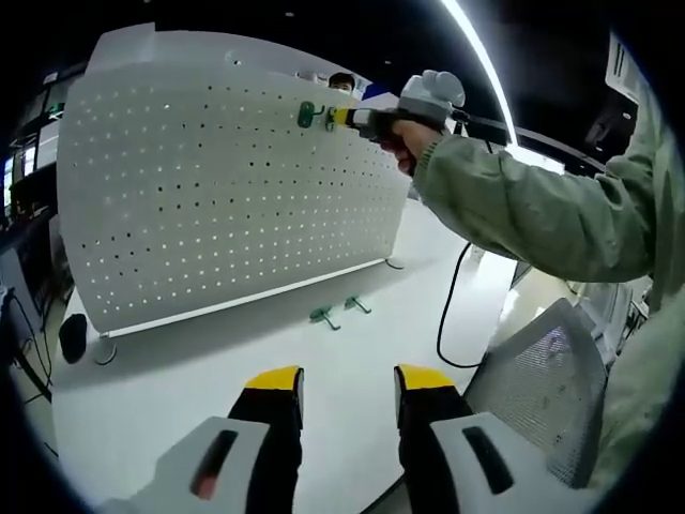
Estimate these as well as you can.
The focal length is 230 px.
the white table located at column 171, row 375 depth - 19.6 centimetres
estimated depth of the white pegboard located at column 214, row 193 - 25.4 centimetres
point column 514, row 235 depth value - 18.3 centimetres
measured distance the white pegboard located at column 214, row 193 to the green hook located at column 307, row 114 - 17.9 centimetres
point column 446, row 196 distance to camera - 21.2 centimetres
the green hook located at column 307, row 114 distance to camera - 28.7 centimetres
